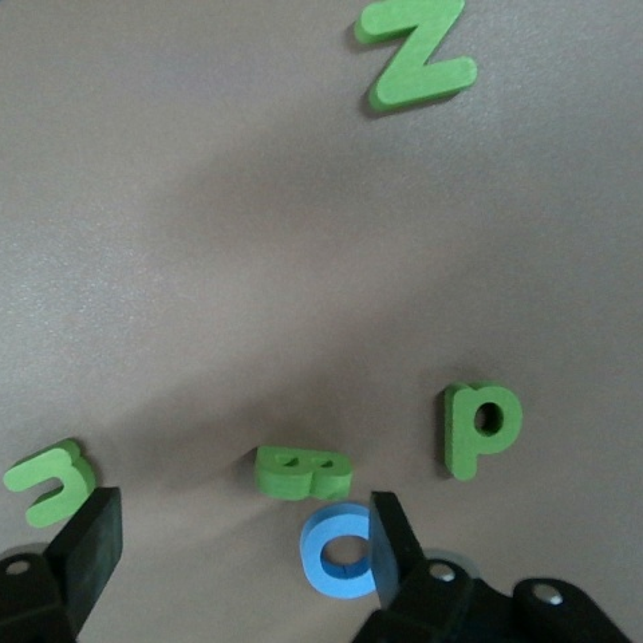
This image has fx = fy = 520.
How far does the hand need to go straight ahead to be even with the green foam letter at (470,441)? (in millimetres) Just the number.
13

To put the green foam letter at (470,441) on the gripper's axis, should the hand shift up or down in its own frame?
up

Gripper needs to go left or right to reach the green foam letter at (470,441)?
right

